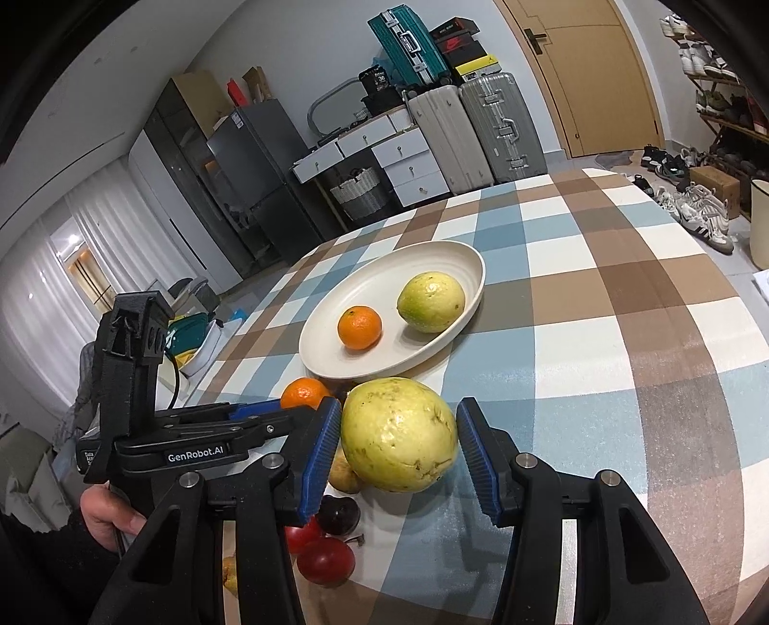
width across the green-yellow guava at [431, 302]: 5.1 cm
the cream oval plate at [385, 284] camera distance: 34.6 cm
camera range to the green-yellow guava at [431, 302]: 21.6 cm
